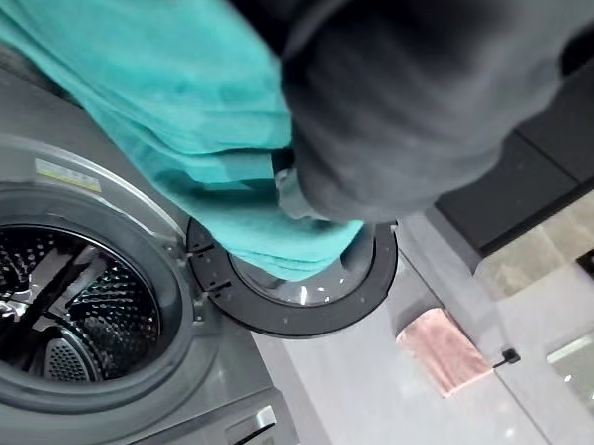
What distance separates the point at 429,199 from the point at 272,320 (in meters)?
0.47

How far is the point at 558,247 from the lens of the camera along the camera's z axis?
846 mm

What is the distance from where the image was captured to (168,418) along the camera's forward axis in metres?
0.37

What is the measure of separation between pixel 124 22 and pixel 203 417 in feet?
1.50

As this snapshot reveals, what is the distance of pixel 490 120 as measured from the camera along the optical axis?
57 mm

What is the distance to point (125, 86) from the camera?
8.6 cm

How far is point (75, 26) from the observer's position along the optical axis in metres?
0.08

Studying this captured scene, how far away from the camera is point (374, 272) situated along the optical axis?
586 mm

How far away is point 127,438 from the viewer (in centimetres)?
32.1

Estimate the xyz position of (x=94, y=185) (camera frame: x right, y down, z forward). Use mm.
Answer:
(-320, -57, 490)

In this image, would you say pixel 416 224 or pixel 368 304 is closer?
pixel 368 304

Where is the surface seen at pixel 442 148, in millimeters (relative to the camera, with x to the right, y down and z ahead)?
(30, -15, 62)

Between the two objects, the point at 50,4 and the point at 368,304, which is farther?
the point at 368,304

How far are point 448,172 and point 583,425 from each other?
1423 millimetres

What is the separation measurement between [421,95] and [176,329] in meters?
0.47

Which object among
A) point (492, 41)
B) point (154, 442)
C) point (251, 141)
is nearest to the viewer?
point (492, 41)

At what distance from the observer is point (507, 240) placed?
3.074ft

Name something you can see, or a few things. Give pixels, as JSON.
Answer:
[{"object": "drum", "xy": [69, 304]}]
